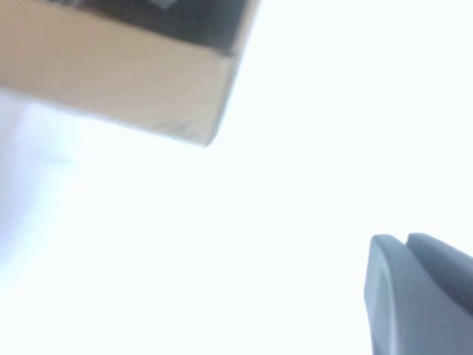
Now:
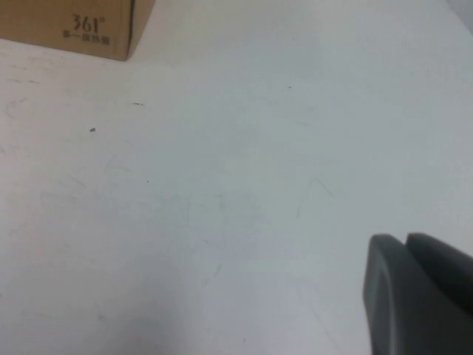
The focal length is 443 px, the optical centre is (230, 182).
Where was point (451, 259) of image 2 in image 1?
on the gripper
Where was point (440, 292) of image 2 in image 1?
on the gripper
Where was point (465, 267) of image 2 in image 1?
on the gripper
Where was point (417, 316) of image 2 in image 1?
on the gripper
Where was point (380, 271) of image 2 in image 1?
on the gripper
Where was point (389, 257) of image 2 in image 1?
on the gripper
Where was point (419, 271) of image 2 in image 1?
on the gripper
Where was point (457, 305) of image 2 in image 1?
on the gripper
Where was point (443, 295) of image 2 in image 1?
on the gripper
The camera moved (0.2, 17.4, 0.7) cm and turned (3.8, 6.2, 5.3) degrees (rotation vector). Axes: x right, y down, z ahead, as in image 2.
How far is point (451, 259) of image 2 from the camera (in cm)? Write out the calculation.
Same point in image 1: it moves with the camera, so can't triangulate
Depth ≈ 10.0 cm
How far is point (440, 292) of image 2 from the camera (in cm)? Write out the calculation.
Same point in image 1: it moves with the camera, so can't triangulate
Depth ≈ 8.7 cm
